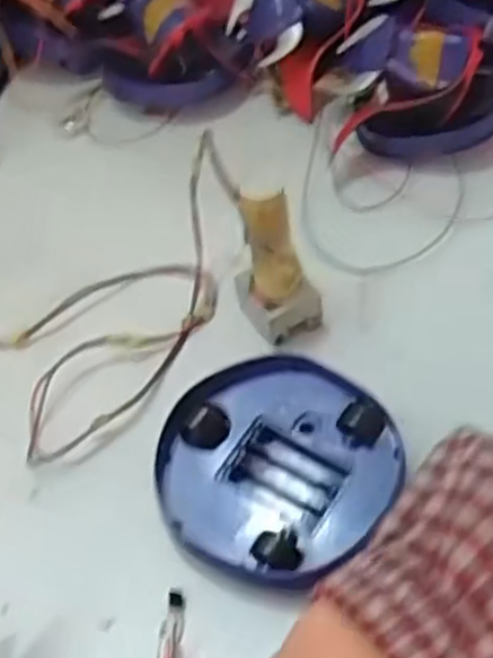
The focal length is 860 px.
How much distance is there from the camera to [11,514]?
41.0 cm

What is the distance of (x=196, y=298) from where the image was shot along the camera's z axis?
0.498 meters

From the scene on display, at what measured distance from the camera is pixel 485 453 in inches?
11.21

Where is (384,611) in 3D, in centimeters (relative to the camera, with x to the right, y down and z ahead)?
(4.2, 8.5, 25.5)

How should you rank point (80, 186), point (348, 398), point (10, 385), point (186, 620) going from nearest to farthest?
point (186, 620) < point (348, 398) < point (10, 385) < point (80, 186)

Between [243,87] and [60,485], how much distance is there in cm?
31.1

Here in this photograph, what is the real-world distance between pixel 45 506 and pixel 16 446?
46mm

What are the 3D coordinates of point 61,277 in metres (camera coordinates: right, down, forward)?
(-0.113, -0.031, 0.534)

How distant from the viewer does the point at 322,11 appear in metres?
0.599

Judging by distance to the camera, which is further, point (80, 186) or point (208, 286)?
point (80, 186)

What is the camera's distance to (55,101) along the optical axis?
67.4cm

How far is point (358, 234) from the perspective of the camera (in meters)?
0.530

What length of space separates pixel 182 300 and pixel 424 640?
0.282 metres

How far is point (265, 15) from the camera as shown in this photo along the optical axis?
0.604 meters

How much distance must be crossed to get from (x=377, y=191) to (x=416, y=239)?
4.2 cm

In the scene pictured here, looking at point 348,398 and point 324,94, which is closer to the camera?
point 348,398

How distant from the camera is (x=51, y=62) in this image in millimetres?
662

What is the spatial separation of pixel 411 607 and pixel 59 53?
52.5cm

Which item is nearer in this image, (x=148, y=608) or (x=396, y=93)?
(x=148, y=608)

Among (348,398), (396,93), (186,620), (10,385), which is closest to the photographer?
(186,620)

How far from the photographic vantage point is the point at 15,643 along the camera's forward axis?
370 mm

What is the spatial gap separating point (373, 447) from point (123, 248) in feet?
0.730

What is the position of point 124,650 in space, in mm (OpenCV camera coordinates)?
(-52, 137, 364)
